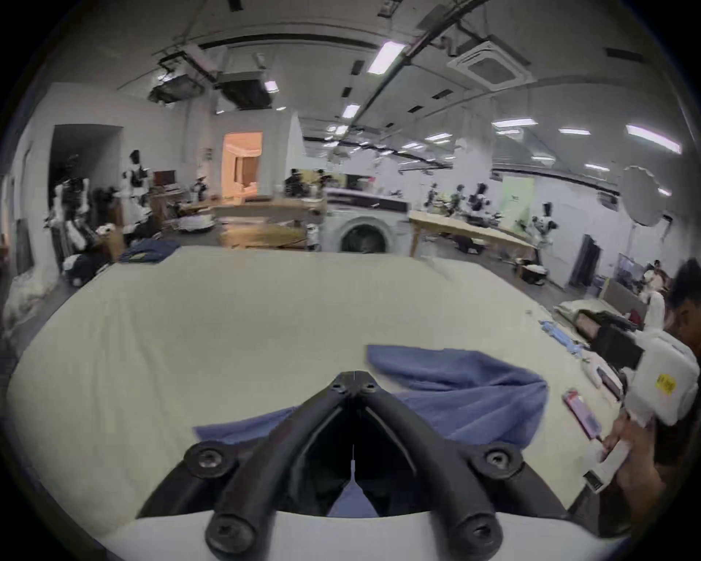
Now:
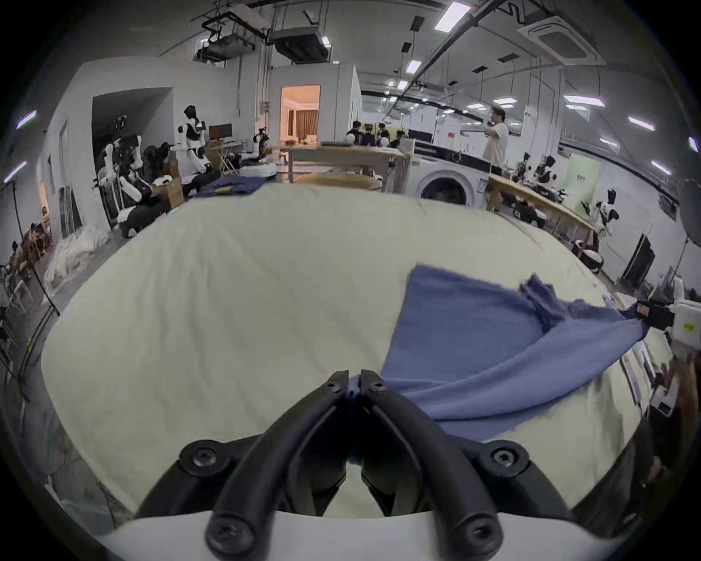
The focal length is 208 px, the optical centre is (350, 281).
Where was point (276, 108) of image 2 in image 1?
[218, 155]
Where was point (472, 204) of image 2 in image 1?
[393, 248]
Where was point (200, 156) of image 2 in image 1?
[143, 204]
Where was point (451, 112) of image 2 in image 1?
[389, 153]
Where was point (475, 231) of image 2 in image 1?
[375, 285]
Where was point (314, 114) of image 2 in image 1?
[257, 161]
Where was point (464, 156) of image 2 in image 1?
[383, 200]
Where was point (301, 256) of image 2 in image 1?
[173, 340]
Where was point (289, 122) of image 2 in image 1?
[234, 168]
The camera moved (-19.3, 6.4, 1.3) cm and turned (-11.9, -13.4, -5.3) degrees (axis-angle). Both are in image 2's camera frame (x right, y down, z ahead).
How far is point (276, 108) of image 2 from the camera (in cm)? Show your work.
Same point in image 1: (218, 155)
Lens distortion: too large to triangulate
Estimated depth ≈ 429.0 cm
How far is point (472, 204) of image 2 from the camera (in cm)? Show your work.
Same point in image 1: (393, 248)
Lens distortion: too large to triangulate
Estimated depth ≈ 128.4 cm
